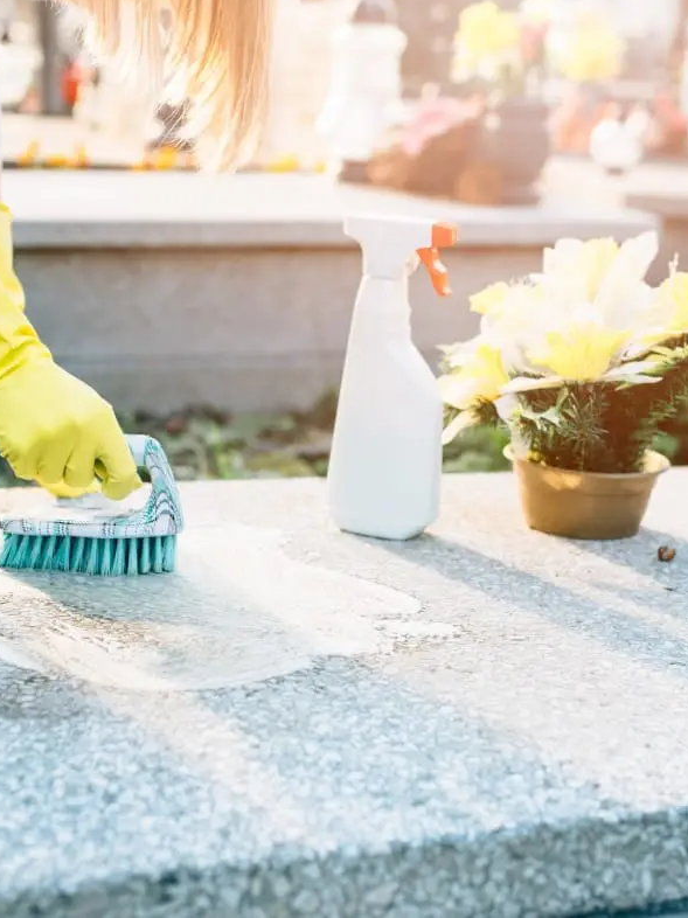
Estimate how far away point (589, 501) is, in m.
1.68
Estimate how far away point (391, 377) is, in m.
1.62
